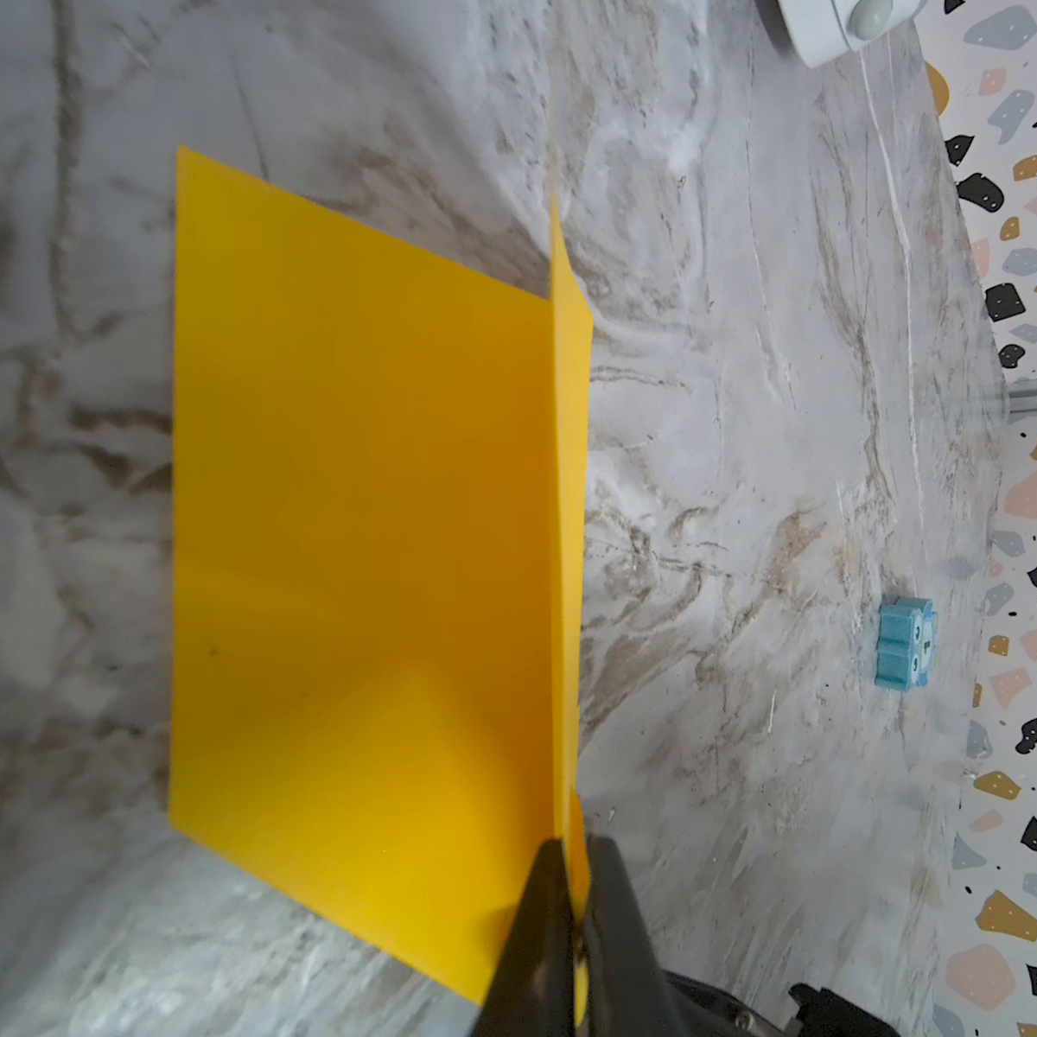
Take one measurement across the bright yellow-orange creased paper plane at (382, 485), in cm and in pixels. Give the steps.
Real span ~ 14.0 cm
Edges: (377, 945), (385, 234)
Apparent span = sqrt((385 - 377)**2 + (945 - 234)**2) = 711 px
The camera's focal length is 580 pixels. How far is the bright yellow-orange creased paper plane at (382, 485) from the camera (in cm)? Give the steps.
Distance = focal length * real span / apparent span = 580 * 14.0 / 711 = 11.4 cm
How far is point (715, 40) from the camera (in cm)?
20.0
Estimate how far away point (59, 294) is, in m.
0.084
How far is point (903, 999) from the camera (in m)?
0.479
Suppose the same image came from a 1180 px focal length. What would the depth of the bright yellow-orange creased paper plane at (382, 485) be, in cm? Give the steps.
Distance = focal length * real span / apparent span = 1180 * 14.0 / 711 = 23.2 cm
